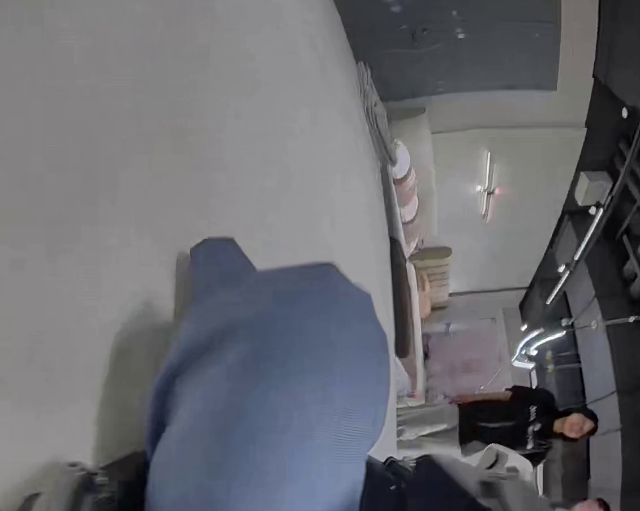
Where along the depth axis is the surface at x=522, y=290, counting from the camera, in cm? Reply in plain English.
The surface at x=522, y=290 is at a depth of 541.7 cm.

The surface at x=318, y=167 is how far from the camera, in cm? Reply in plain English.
The distance between the lens and the surface at x=318, y=167 is 37.2 cm.

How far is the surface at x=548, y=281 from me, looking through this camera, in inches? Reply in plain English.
From the lens, the surface at x=548, y=281 is about 183.2 in away.

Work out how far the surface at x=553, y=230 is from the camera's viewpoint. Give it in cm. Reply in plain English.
The camera is separated from the surface at x=553, y=230 by 399.0 cm.

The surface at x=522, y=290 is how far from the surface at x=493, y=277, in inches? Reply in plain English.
The Euclidean distance from the surface at x=493, y=277 to the surface at x=522, y=290 measures 35.3 in.

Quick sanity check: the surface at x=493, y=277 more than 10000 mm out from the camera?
no

